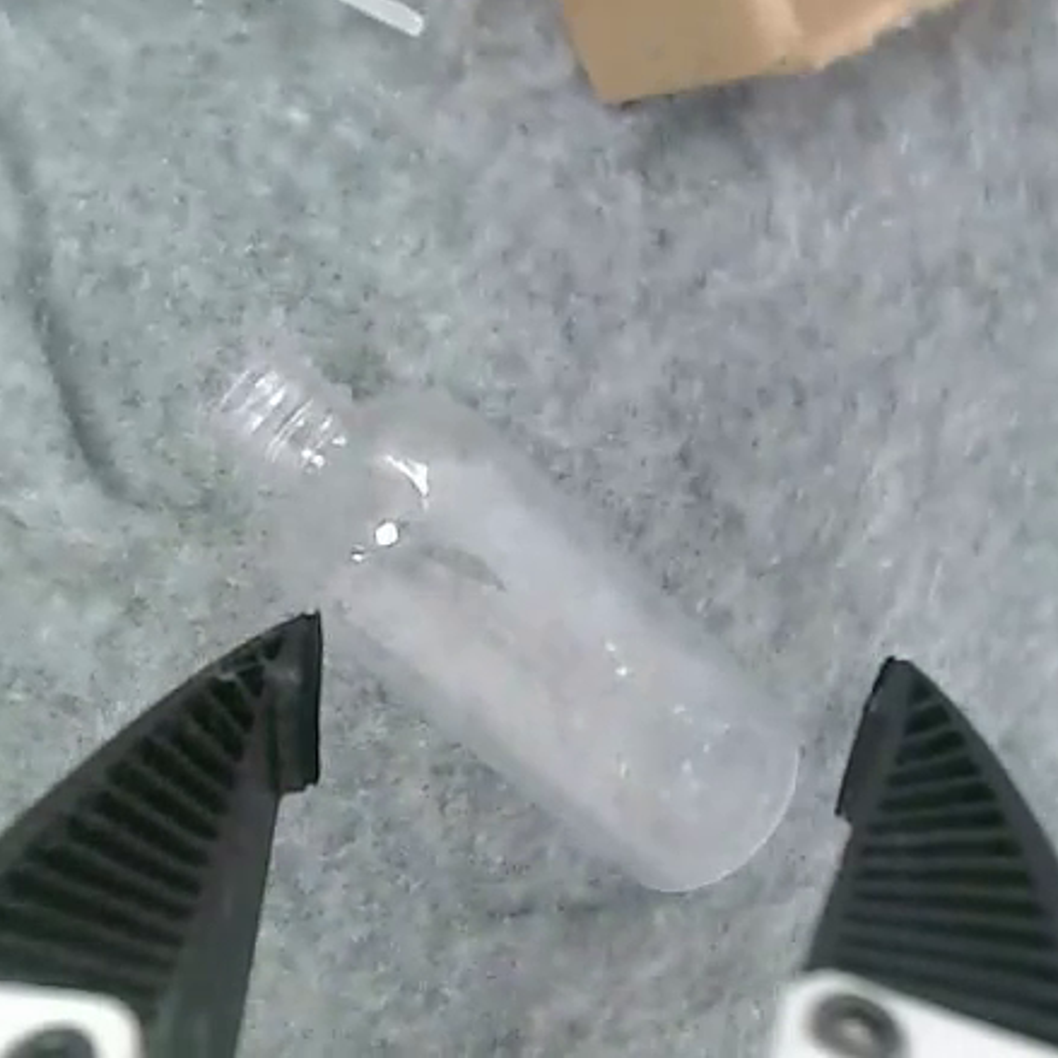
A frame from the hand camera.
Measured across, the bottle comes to 0.05 m.
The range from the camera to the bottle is 0.20 m.
